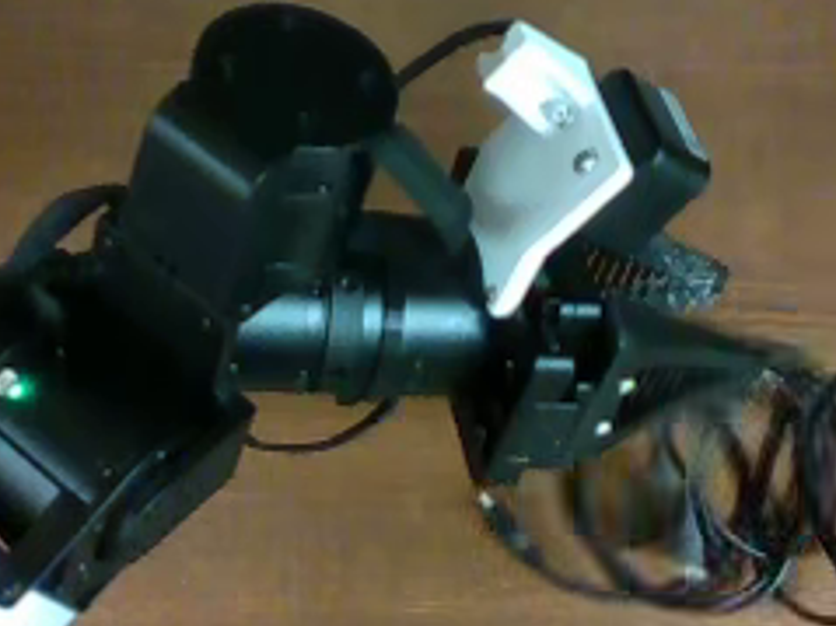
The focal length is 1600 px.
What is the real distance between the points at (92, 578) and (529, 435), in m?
0.15
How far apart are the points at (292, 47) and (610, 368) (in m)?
0.14
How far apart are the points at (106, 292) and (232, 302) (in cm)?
4.5
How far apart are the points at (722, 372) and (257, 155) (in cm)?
20.5
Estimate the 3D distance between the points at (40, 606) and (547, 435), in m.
0.17
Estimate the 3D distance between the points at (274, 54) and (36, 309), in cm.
9.7
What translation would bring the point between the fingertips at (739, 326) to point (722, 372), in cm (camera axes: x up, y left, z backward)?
-1.4, 1.0, 1.8
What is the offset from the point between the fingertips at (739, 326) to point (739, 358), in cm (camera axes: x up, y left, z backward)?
-0.9, 0.6, 2.5
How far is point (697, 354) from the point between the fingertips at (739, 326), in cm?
4.3
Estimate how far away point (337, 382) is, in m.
0.49
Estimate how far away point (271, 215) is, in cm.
42.5
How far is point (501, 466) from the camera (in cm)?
49.8
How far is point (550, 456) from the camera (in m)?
0.51
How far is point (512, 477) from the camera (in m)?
0.50
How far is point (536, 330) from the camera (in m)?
0.47
